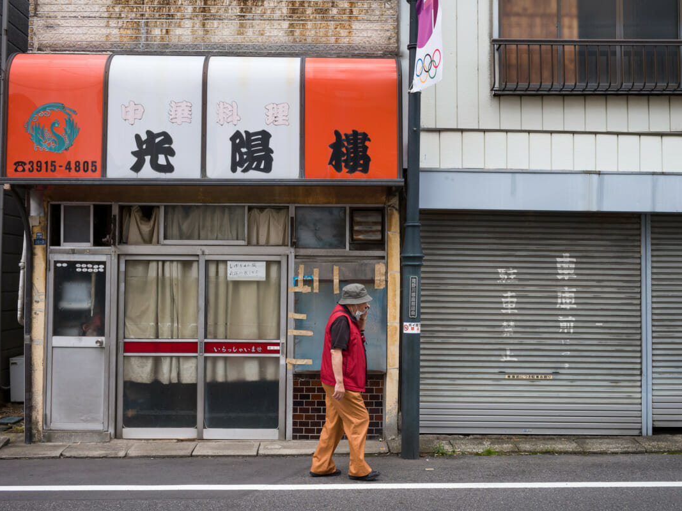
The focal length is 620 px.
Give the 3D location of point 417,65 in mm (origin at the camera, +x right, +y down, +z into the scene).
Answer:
(814, -2017, 6586)

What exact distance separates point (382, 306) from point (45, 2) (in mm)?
5676

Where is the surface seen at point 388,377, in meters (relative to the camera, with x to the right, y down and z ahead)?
(0.58, 1.49, 7.57)

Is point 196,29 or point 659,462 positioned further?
point 196,29

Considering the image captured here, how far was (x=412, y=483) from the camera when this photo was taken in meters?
5.89

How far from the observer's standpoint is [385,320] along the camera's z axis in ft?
25.0

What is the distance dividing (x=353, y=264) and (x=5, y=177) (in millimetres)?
4089

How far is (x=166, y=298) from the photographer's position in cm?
780

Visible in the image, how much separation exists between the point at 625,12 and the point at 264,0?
15.3ft

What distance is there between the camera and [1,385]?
9106 mm

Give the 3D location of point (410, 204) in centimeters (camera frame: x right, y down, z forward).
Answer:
(76, -56, 686)

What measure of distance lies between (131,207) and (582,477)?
594cm

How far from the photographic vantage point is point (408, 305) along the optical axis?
685 centimetres

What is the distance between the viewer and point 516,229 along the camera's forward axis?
309 inches

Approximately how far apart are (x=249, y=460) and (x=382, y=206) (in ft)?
11.0

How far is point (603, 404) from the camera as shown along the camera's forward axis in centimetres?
776

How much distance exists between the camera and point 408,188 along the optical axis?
270 inches

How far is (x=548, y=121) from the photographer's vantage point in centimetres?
773

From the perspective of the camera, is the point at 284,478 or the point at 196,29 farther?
the point at 196,29

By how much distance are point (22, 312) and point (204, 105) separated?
3.40 metres

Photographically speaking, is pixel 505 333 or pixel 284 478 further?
pixel 505 333
